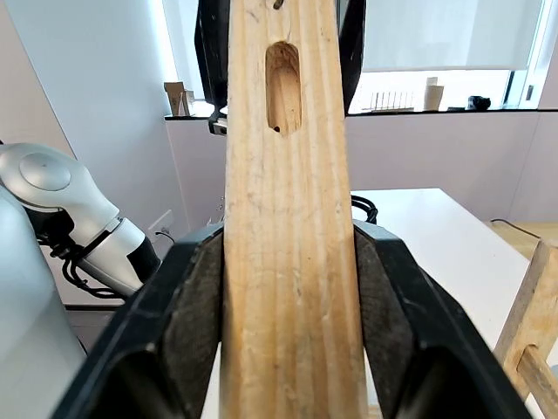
<question>Which of these two is further from the camera: the oval mortise at <284, 88>, point <198, 243>? Tell me briefly.</question>
<answer>The oval mortise at <284, 88> is the more distant one.</answer>
<question>What's the distance to point <229, 388> from the camera position? Give it in inches. Tell me briefly.</question>
<answer>2.8 inches.</answer>
<question>I'm trying to tell which is farther from the camera, point <267, 210> or point <106, 221>. Tell me briefly.</question>
<answer>Point <106, 221> is further away.</answer>
<question>I want to know how far point <229, 388> is from the oval mortise at <284, 88>. Give it in inches. Tell me briefly.</question>
<answer>About 4.0 inches apart.</answer>
<question>Can you tell how far point <286, 167> is from the camera? Give it in inches. Tell me briefly.</question>
<answer>That's 3.5 inches.</answer>
<question>Estimate how far from the lens point <234, 236> is. Give it in inches. Tell me briefly.</question>
<answer>3.2 inches, roughly.</answer>
<question>Kindly provide the distance between point <198, 243> and point <267, 210>. Give it in inches. Tell me briefly.</question>
<answer>Best guess: 0.9 inches.</answer>
